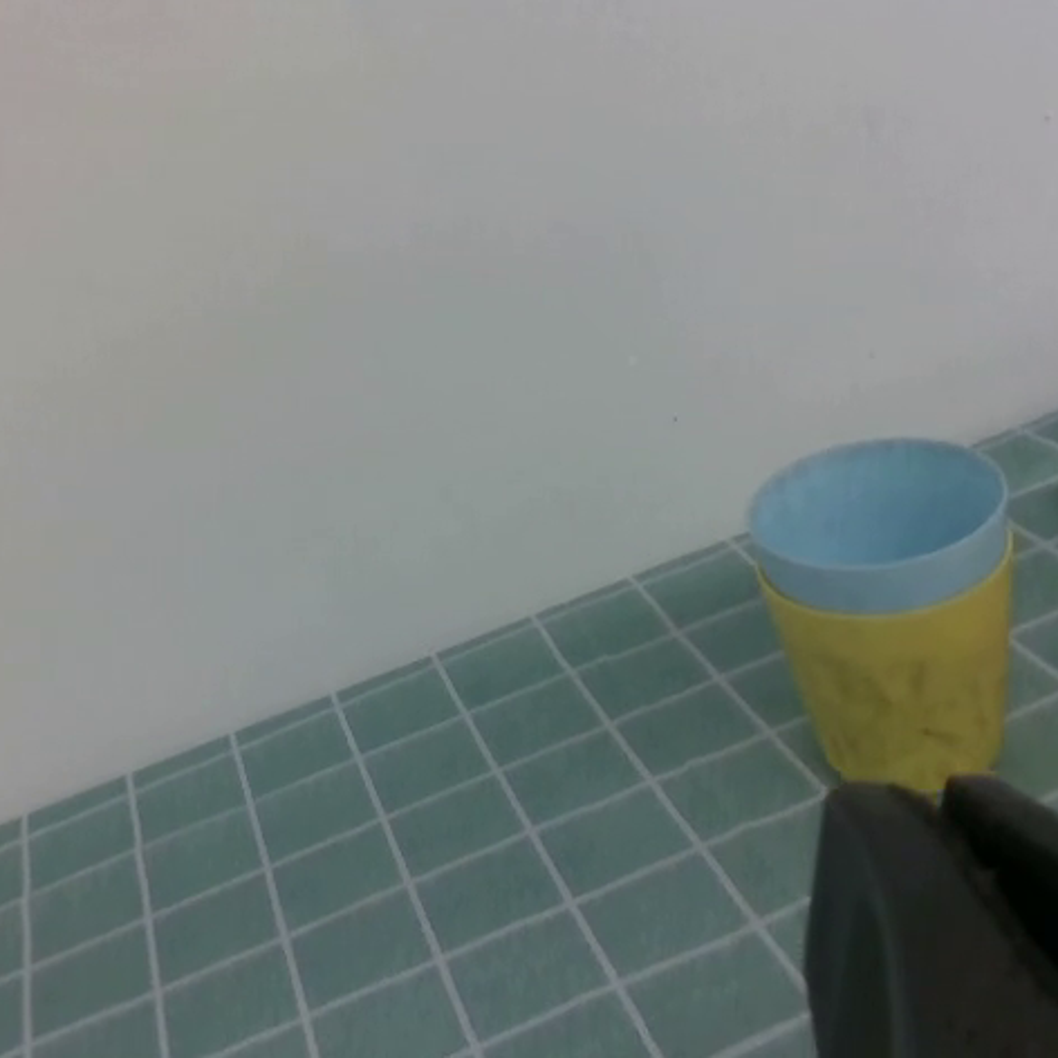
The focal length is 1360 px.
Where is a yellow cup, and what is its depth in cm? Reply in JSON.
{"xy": [904, 689], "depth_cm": 43.5}
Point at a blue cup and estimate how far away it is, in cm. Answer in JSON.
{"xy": [888, 525], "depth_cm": 47.5}
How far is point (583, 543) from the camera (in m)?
0.641
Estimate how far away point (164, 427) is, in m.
0.564
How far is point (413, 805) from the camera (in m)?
0.551
